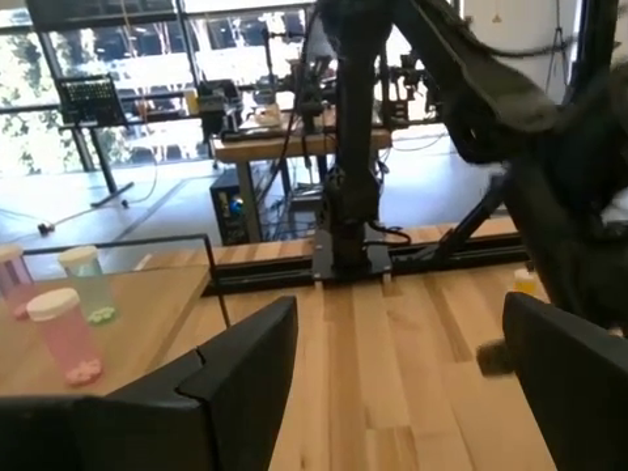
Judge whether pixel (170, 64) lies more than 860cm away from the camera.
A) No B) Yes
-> A) No
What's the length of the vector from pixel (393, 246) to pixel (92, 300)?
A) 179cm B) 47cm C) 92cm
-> B) 47cm
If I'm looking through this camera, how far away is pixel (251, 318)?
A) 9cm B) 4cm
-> A) 9cm
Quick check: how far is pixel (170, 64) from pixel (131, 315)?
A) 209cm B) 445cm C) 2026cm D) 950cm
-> B) 445cm
